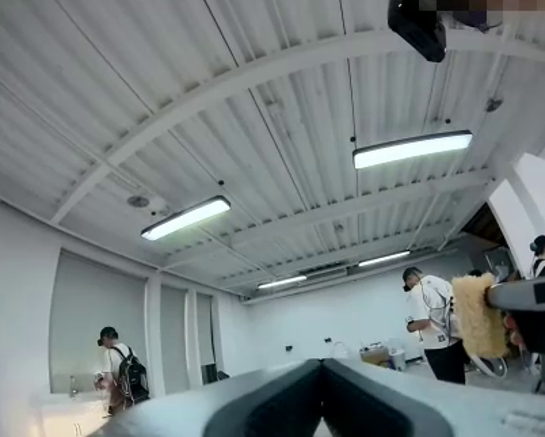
the spot at pixel (171,316) compared to the spot at pixel (297,282), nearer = spot at pixel (171,316)
foreground pick, the spot at pixel (202,296) vs the spot at pixel (241,99) = spot at pixel (241,99)
the spot at pixel (241,99) to the spot at pixel (454,238) dist (feet) = 16.6
distance from camera to the spot at pixel (194,128) (feet) = 5.3
which farther the spot at pixel (454,238) vs the spot at pixel (300,136) = spot at pixel (454,238)
line length the spot at pixel (194,128) to the spot at pixel (202,296) (feet) = 12.2
